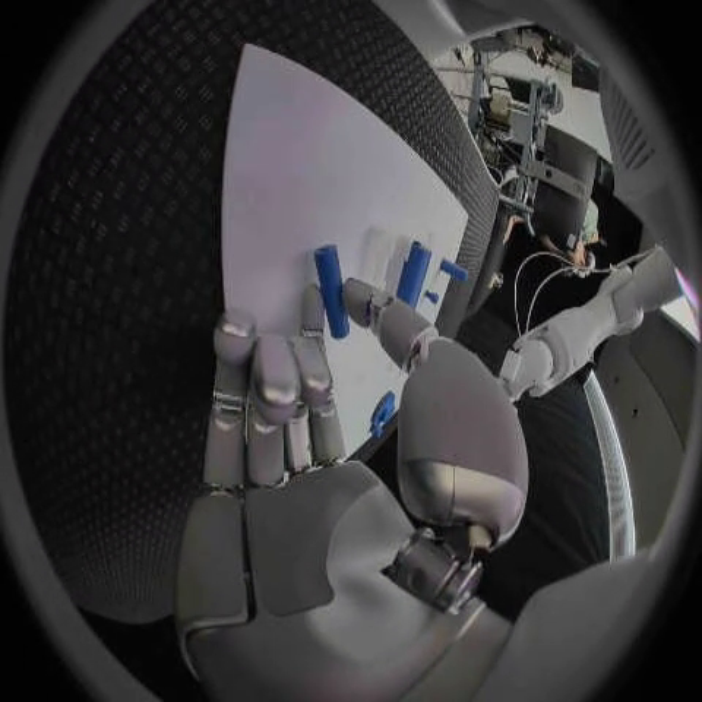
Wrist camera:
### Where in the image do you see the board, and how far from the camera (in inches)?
(x=293, y=163), 3.4 inches

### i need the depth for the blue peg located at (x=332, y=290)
5.0 inches

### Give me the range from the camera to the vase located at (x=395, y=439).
not found

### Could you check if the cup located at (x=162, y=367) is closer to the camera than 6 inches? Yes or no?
no cup in view

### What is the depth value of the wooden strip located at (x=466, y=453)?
no wooden strip in view

